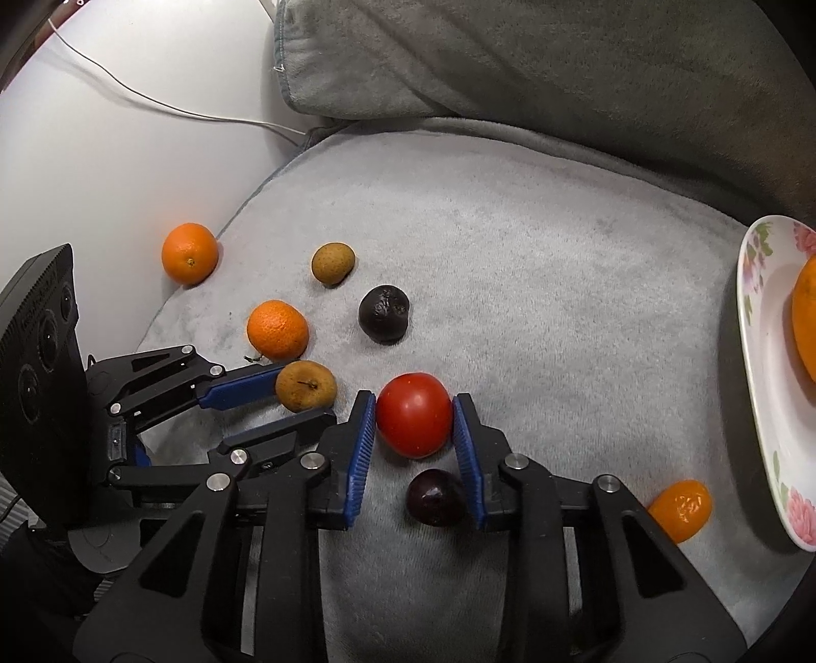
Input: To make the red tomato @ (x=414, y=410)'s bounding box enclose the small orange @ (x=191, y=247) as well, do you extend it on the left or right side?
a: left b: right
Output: a
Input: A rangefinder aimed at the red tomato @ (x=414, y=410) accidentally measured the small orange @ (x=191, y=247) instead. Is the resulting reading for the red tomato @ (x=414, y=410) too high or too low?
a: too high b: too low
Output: a
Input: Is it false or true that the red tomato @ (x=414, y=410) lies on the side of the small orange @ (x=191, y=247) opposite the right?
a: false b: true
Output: a
